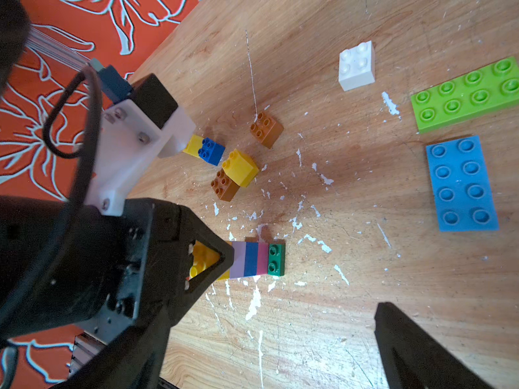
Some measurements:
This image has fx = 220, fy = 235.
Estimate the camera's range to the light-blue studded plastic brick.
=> ~160 mm.
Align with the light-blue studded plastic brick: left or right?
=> Right.
